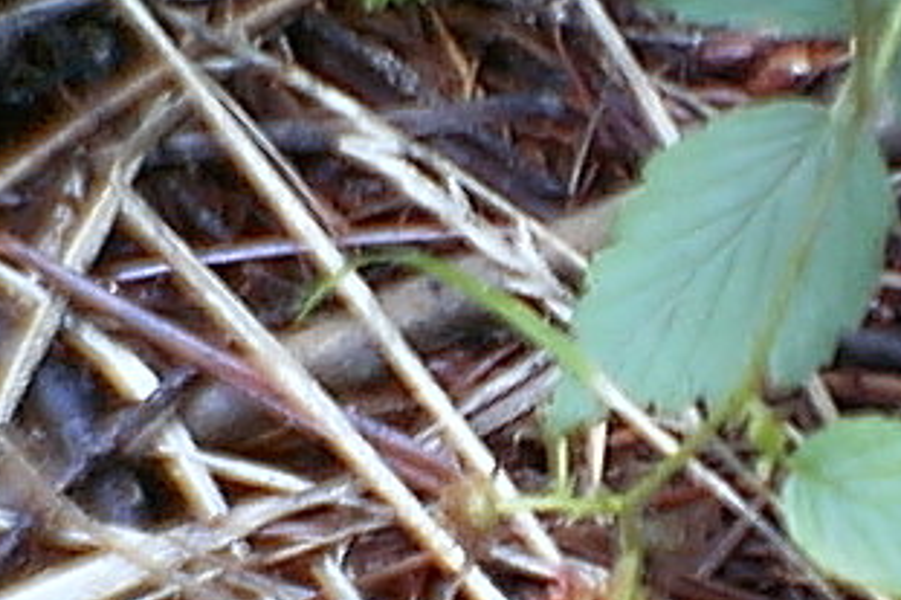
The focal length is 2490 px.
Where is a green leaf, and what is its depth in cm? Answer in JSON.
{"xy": [734, 259], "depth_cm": 22.5}
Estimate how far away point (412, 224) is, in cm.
26.0
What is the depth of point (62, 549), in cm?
23.7
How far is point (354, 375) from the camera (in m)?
0.249
